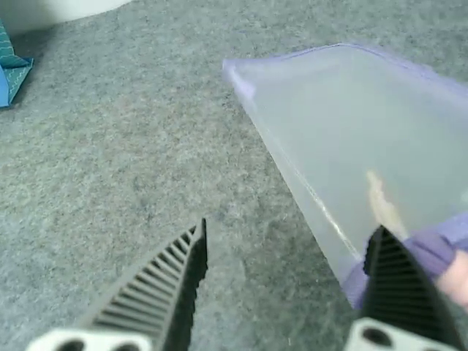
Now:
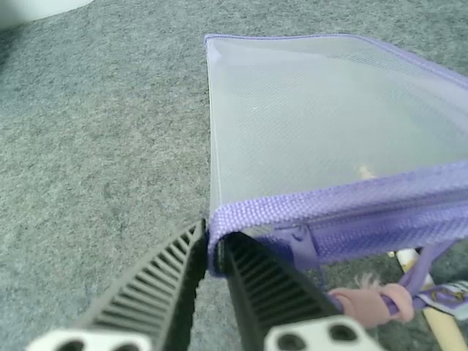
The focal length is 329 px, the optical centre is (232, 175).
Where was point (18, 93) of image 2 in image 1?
[53, 91]
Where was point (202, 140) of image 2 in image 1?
[223, 141]
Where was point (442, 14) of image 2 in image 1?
[452, 31]
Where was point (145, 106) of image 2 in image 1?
[171, 107]
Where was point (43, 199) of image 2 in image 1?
[77, 188]
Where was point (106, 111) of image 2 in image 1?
[135, 111]
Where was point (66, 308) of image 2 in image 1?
[99, 286]
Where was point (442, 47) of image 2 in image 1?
[449, 63]
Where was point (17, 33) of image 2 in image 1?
[51, 33]
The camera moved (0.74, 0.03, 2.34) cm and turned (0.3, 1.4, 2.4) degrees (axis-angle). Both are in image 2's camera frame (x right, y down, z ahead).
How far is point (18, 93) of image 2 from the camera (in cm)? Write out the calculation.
In image 1: (53, 91)
Lens distortion: small
Without the rotation = (53, 91) rotated by (-0.3, -1.4, -2.4) degrees = (39, 100)
Shift in x = 39 − 18 = 21 px
Pixels from centre = 39 − 232 = -193 px
Depth = (focal length × move right − pixels from centre × move ahead) ÷ shift = (329 × 0.74 − (-193) × 2.34) ÷ 21 = (243.46 − (-451.62)) ÷ 21 = 695.08 ÷ 21 = 33.1 cm
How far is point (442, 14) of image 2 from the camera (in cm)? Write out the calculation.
In image 1: (452, 31)
Lens distortion: small
Without the rotation = (452, 31) rotated by (-0.3, -1.4, -2.4) degrees = (434, 27)
Shift in y = 27 − 14 = 13 px
Pixels from centre = 27 − 175 = -148 px
Depth = (focal length × move down − pixels from centre × move ahead) ÷ shift = (329 × 0.03 − (-148) × 2.34) ÷ 13 = (9.87 − (-346.32)) ÷ 13 = 356.19 ÷ 13 = 27.4 cm
